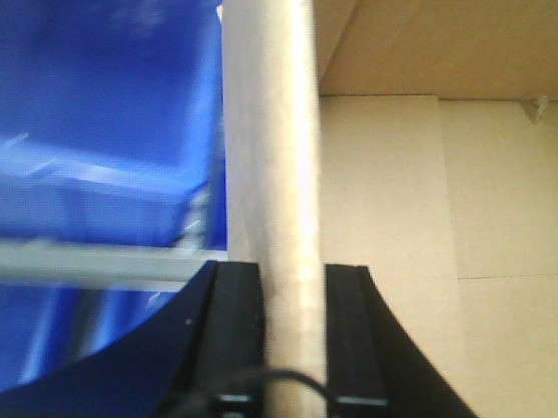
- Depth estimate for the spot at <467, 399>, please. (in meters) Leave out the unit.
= 0.309
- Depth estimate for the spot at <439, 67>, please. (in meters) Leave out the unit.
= 0.312
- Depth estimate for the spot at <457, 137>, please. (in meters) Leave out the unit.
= 0.350
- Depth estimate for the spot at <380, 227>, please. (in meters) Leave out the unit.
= 0.323
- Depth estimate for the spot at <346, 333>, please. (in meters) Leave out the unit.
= 0.088
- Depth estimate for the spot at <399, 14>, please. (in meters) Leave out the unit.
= 0.257
